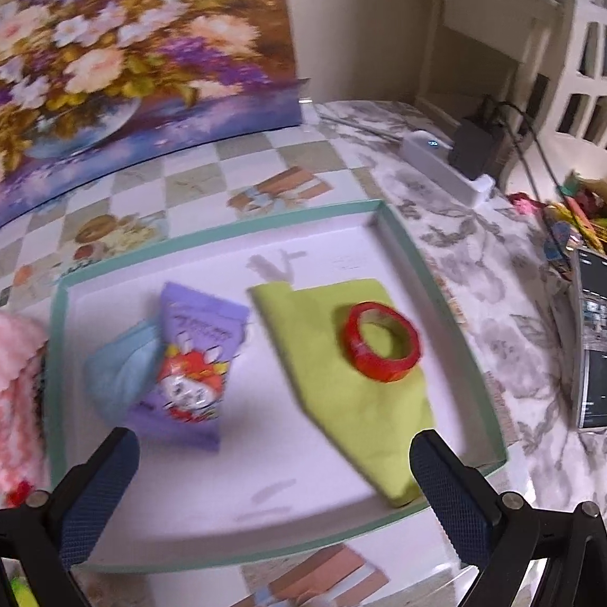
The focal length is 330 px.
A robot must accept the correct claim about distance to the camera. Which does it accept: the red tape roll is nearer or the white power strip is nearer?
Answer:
the red tape roll is nearer
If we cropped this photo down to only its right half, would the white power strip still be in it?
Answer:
yes
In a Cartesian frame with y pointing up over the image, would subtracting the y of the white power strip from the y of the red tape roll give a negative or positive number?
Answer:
negative
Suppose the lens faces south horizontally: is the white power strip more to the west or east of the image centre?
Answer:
west
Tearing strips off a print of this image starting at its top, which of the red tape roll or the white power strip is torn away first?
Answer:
the white power strip
